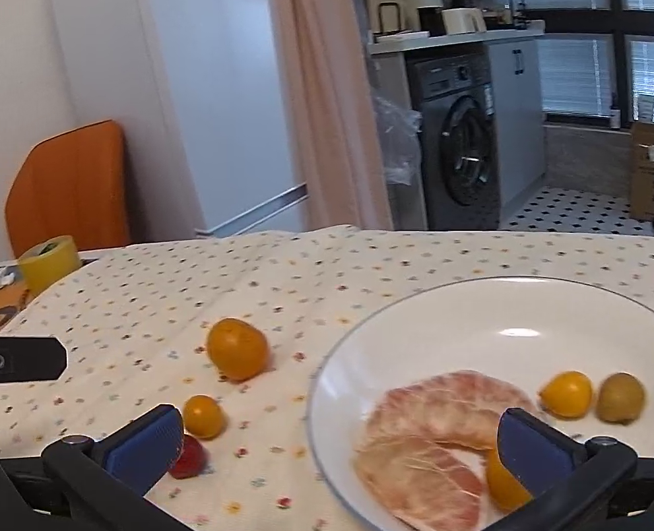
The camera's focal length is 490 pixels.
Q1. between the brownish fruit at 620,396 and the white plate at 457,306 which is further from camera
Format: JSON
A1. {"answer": "white plate"}

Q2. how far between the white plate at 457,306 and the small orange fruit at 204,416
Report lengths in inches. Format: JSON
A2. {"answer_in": 6.7}

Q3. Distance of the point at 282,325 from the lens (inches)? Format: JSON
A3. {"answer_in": 15.1}

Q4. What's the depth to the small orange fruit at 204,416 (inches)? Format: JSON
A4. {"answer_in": 10.8}

